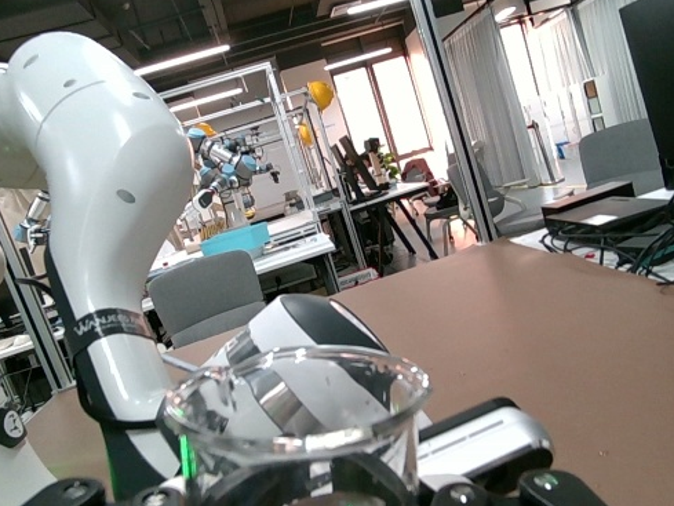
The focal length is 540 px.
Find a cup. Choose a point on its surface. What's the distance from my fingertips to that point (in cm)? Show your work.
Where the fingertips would meet: pixel (323, 443), depth: about 16.4 cm
Cup: pixel (314, 418), depth: about 13.4 cm
Forward = object depth - fingertip depth = 13.4 - 16.4 = -3.0 cm
Right of the fingertips: about 0.0 cm
Down from the fingertips: about -1.7 cm
Total distance = sqrt(forward^2 + right^2 + down^2) = sqrt((-3.0)^2 + 0.0^2 + (-1.7)^2) = 3.4 cm
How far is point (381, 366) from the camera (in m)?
0.137
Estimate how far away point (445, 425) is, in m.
0.251
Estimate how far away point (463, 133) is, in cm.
139.2
